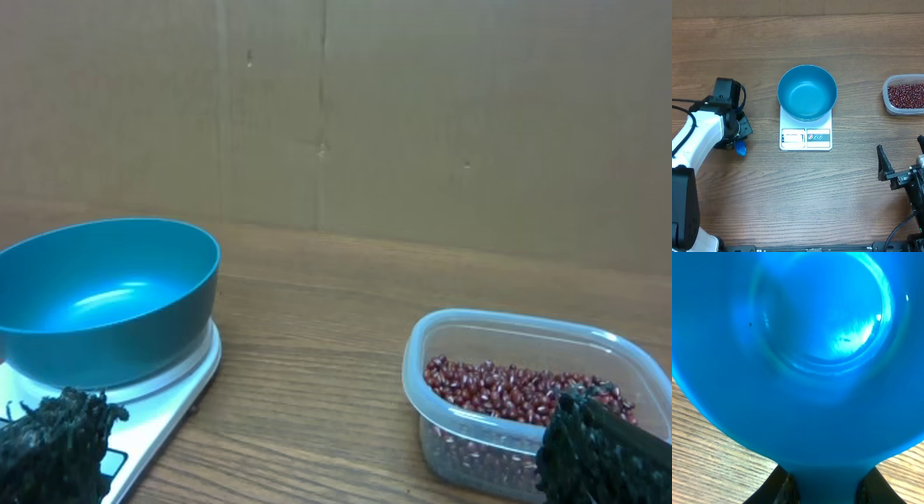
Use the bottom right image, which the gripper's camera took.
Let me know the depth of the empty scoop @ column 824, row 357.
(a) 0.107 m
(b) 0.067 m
(a) 0.107 m
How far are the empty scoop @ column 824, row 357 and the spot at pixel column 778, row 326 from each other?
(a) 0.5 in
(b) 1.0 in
(b) 1.0 in
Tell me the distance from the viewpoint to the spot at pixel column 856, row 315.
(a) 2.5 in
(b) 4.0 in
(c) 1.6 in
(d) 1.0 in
(b) 4.0 in
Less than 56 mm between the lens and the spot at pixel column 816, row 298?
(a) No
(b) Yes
(a) No
